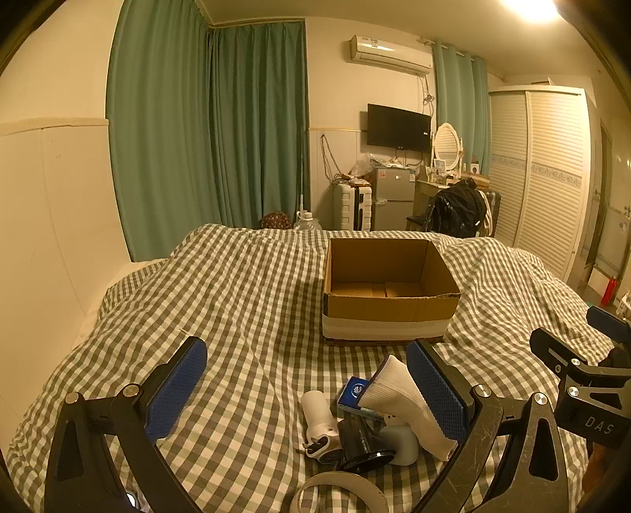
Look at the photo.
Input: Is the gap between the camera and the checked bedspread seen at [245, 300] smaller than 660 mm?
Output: Yes.
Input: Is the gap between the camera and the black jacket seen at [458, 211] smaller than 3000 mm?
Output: Yes.
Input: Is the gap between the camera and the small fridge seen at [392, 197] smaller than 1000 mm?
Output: No.
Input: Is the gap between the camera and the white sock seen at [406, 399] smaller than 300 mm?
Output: Yes.
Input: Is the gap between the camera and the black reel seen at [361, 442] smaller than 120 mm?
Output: No.
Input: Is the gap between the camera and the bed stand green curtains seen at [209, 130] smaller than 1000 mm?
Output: No.
